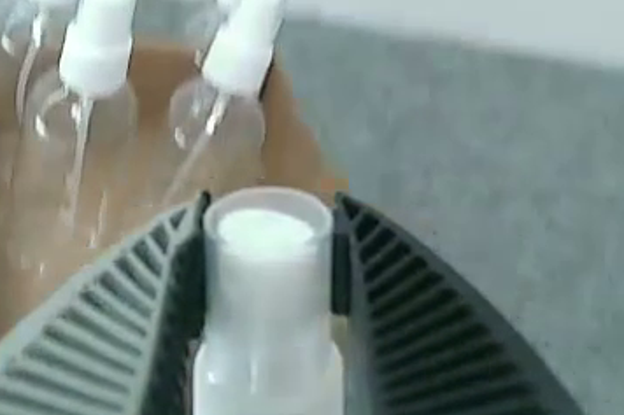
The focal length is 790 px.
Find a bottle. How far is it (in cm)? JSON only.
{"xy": [81, 107], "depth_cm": 29.1}
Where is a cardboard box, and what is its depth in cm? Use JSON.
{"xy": [295, 163], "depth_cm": 41.5}
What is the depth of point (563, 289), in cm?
45.7
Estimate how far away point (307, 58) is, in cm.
55.1
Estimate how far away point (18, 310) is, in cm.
33.4
